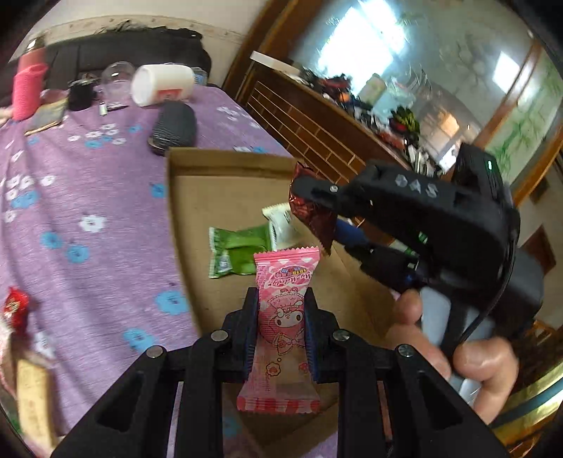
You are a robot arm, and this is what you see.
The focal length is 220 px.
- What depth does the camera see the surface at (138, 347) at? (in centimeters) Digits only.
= 12
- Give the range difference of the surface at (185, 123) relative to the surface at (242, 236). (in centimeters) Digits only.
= 8
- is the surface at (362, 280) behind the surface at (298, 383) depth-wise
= Yep
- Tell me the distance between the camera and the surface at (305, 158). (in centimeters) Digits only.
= 95
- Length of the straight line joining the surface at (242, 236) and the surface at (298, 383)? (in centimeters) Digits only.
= 13
